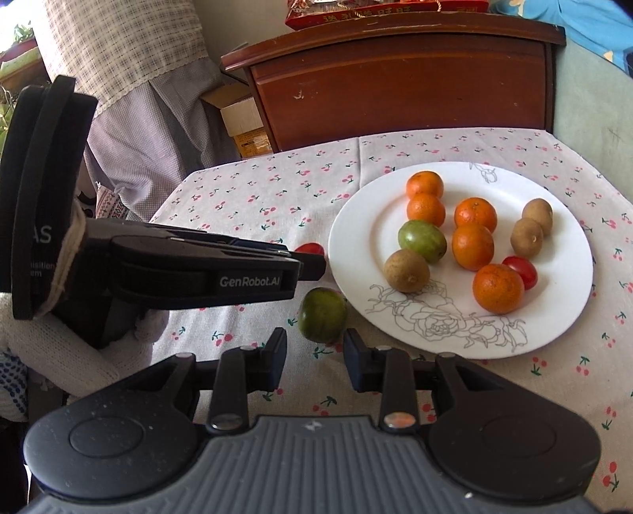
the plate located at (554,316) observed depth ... 12.5 centimeters
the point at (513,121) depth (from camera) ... 31.2 centimeters
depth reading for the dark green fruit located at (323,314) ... 15.7 centimeters
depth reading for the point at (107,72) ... 38.0 centimeters
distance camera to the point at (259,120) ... 53.3 centimeters
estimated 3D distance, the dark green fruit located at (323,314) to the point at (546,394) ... 13.5 centimeters
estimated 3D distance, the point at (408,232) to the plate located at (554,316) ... 11.0 centimeters
